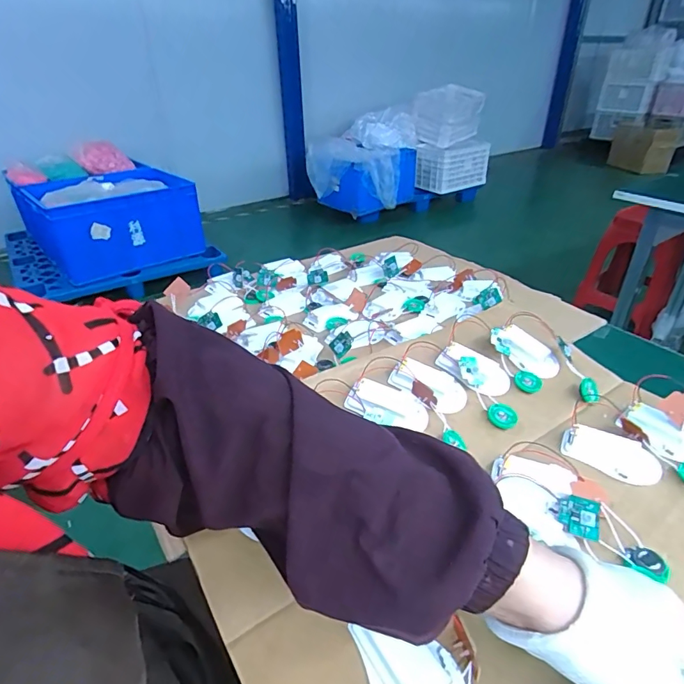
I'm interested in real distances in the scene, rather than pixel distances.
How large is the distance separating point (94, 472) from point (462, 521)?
180 mm

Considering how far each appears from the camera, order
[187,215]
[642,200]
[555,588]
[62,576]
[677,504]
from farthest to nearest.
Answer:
[187,215] > [642,200] > [677,504] > [555,588] > [62,576]

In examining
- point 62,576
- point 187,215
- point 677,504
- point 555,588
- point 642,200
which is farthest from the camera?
point 187,215

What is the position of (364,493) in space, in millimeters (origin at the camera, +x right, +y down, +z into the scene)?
(11, 74, 221)

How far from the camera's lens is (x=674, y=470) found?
1.313ft

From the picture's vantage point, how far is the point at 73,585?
188 mm

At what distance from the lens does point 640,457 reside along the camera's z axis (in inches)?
16.06

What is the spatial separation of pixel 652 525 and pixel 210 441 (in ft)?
1.157

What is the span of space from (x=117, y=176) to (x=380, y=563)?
2.549 meters

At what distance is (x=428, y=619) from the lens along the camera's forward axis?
0.200 metres

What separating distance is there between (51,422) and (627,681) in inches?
10.71

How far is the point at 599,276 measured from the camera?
198.6 centimetres

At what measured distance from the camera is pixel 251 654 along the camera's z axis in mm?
284

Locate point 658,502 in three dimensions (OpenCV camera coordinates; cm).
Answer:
(26.4, 13.4, 37.6)

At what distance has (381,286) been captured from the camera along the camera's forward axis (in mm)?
721

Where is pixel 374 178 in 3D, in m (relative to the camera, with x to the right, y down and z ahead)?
(0.200, -0.992, 2.739)

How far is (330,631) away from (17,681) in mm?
189

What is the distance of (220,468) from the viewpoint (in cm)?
22.1

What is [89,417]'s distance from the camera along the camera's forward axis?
0.201 m

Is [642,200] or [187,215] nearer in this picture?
[642,200]

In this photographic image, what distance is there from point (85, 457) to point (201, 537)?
15.4cm

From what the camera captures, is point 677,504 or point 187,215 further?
point 187,215

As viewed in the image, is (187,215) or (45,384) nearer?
(45,384)
